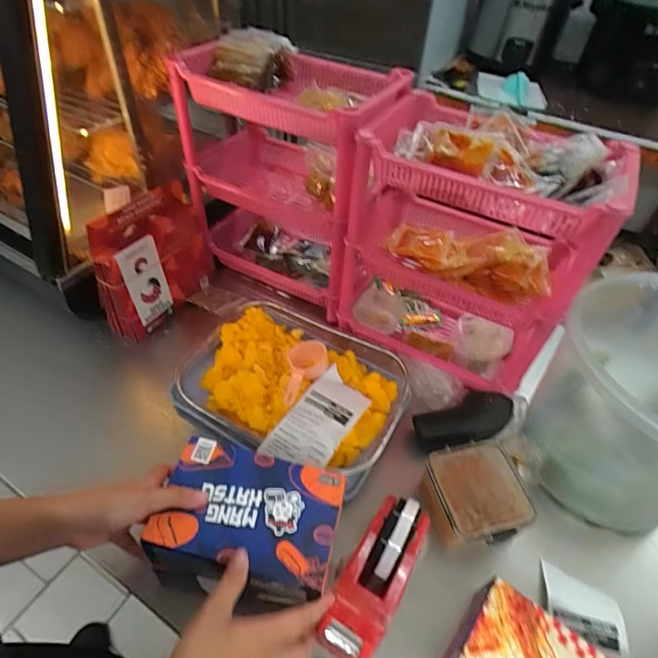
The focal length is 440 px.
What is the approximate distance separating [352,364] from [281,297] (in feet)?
0.701

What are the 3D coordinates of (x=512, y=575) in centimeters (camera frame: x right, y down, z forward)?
(21.3, 28.6, 50.7)

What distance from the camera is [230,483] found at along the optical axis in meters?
0.447

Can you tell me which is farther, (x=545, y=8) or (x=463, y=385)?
(x=545, y=8)

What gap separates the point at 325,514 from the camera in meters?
0.430

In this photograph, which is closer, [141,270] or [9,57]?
[9,57]

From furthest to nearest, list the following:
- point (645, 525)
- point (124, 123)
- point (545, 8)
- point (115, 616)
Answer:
point (545, 8), point (115, 616), point (124, 123), point (645, 525)

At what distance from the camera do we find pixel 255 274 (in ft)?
2.654

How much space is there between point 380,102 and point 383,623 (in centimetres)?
59.1

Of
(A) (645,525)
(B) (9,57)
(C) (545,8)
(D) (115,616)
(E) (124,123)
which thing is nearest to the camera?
(B) (9,57)

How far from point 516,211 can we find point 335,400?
0.316 metres

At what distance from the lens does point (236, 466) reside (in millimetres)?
462

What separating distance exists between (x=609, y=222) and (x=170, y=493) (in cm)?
50.5

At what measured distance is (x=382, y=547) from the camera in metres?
0.429

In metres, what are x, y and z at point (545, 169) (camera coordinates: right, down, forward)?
(0.266, -0.196, 0.538)

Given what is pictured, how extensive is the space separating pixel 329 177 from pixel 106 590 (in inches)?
47.63

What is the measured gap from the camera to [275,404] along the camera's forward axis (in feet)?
1.965

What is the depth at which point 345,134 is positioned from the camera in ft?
1.740

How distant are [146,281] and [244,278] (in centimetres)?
19.3

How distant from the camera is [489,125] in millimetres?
581

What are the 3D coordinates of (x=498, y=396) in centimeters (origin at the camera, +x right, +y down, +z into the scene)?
(23.5, 9.4, 60.4)

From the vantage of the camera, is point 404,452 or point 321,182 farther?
point 321,182

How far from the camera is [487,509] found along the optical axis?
49.3cm
